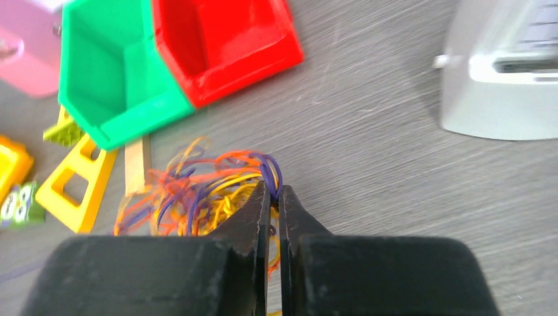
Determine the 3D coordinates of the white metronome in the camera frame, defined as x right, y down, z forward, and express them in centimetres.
13.0, -5.9, 16.8
